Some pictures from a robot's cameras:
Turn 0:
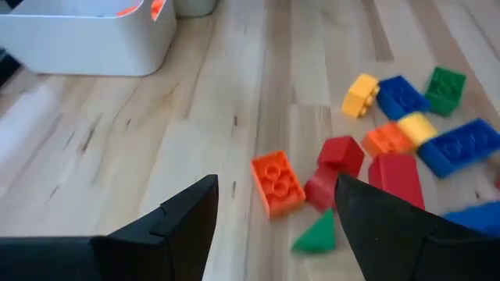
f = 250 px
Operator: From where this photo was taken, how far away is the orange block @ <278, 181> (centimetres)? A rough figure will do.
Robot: 21 cm
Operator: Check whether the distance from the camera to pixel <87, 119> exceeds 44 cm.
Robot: no
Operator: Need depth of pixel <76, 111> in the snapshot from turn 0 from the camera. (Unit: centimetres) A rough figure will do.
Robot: 29 cm
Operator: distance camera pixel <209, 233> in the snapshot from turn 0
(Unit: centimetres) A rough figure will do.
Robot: 9 cm
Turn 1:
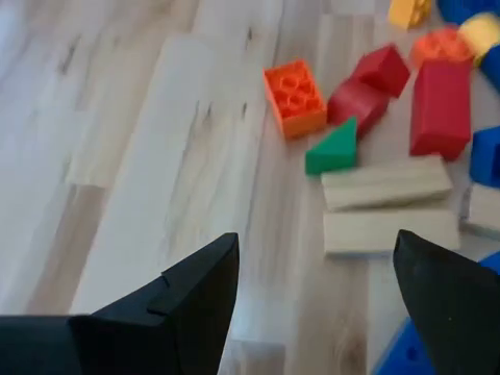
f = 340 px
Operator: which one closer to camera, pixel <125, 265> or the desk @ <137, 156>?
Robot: pixel <125, 265>
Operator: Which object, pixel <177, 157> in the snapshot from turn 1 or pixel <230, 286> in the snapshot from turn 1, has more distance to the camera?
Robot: pixel <177, 157> in the snapshot from turn 1
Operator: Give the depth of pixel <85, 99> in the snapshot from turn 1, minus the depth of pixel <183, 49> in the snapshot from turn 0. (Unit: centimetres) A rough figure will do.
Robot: -7 cm
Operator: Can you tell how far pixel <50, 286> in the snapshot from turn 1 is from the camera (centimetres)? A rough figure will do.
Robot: 22 cm
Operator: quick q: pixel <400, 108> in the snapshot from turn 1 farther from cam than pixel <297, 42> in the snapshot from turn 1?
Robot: no
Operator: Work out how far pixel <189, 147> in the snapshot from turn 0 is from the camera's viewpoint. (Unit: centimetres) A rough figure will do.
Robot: 26 cm
